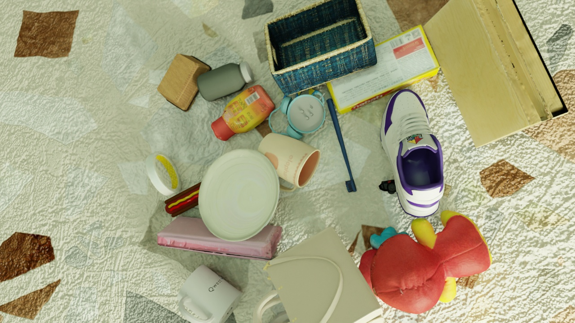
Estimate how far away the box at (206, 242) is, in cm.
81.6
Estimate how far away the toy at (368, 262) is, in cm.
75.6
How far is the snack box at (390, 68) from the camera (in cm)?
78.4
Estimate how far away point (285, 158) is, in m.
0.760
